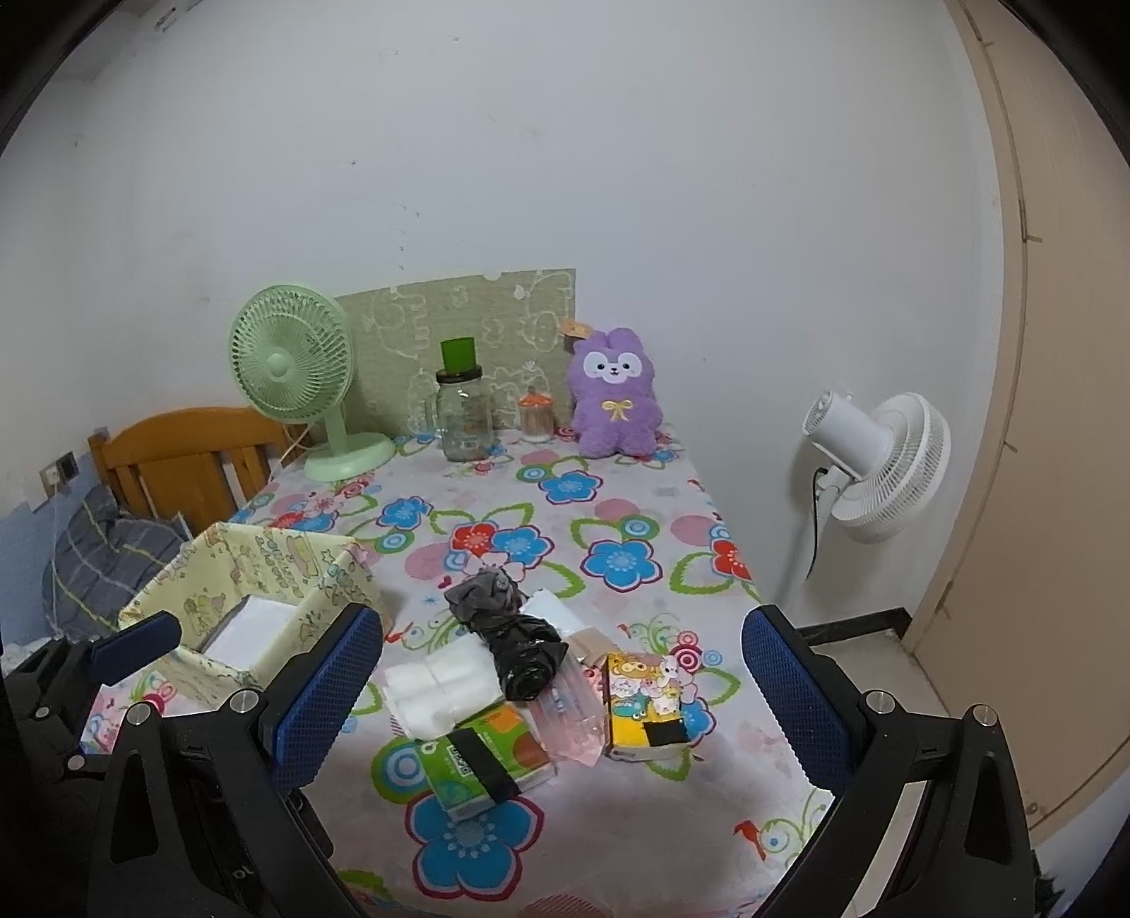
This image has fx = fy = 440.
I need the width of the purple plush located at [618, 416].
A) 6 centimetres B) 12 centimetres C) 1 centimetre D) 3 centimetres
Answer: B) 12 centimetres
Quick one: depth of the green fan located at [288, 349]?
A) 35 centimetres B) 50 centimetres
Answer: B) 50 centimetres
Distance of the yellow cartoon tissue pack located at [641, 683] from the lens?
A) 111 centimetres B) 26 centimetres C) 42 centimetres D) 69 centimetres
Answer: B) 26 centimetres
Checking: how far is the white fan located at [888, 457] from my camera right now?
A) 58 centimetres B) 125 centimetres
Answer: A) 58 centimetres
